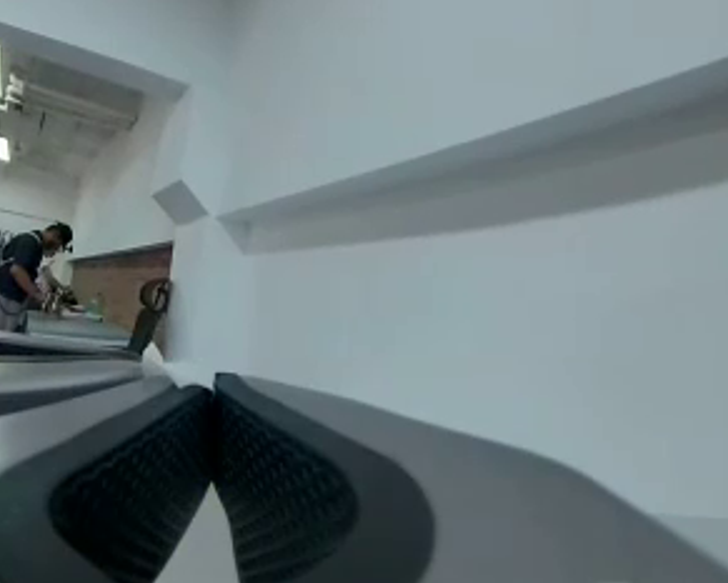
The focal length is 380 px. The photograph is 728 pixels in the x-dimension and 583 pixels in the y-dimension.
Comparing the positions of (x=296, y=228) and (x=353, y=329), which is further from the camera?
(x=296, y=228)

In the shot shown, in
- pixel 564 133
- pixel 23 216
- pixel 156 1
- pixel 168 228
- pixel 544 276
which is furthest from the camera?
pixel 23 216

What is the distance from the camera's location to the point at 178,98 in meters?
1.525

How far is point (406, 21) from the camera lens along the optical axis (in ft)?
2.820

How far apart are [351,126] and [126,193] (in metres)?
2.725

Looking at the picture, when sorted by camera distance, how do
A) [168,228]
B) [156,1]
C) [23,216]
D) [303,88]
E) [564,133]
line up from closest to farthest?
[564,133]
[303,88]
[156,1]
[168,228]
[23,216]

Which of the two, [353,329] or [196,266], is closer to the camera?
[353,329]

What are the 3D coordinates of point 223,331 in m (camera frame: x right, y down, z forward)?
(-0.565, 0.184, 1.521)

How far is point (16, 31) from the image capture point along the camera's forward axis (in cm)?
84.6

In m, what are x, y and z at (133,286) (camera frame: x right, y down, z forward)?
(-1.888, 0.035, 2.795)

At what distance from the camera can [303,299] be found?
1.318m

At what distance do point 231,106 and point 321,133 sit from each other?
0.717 metres

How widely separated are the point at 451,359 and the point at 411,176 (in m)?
0.455

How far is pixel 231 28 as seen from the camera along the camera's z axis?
1.558 metres

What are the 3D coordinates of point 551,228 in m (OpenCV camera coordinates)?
(0.397, -0.114, 0.807)

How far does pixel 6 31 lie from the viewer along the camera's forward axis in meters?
0.828

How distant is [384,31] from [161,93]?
122.9 centimetres

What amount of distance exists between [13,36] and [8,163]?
513.6 centimetres

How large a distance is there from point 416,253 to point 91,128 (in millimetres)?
4594

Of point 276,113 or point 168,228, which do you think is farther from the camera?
point 168,228

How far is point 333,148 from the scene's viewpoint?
1030 mm

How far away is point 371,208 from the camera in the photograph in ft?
3.712

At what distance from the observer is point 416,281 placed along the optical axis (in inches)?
40.51
